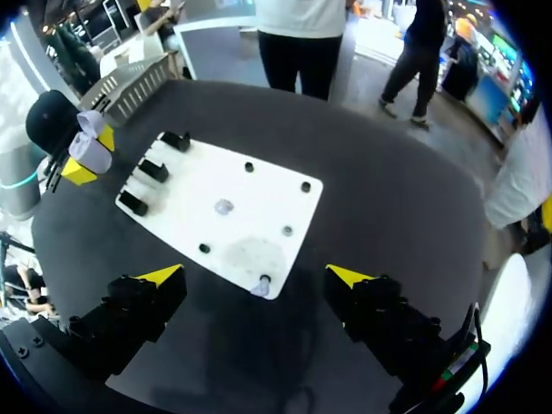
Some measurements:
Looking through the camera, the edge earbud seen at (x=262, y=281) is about 182mm away.
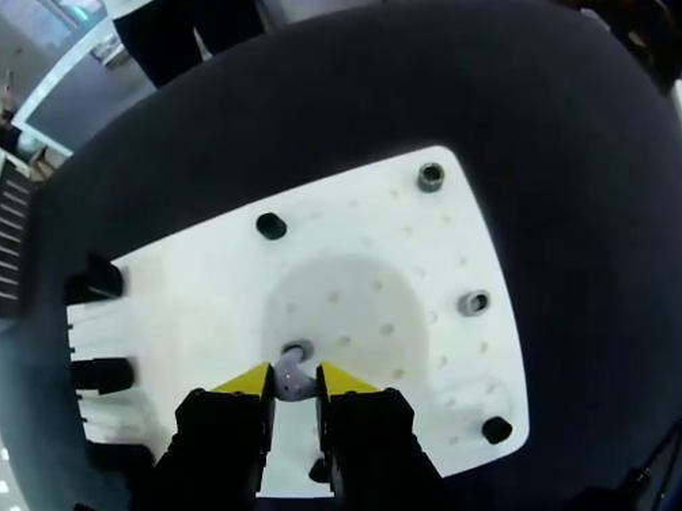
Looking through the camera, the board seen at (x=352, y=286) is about 125mm away.
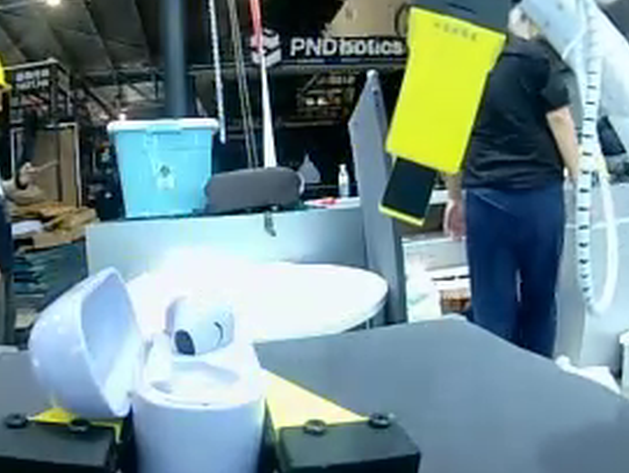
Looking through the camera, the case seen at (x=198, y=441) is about 82mm away.
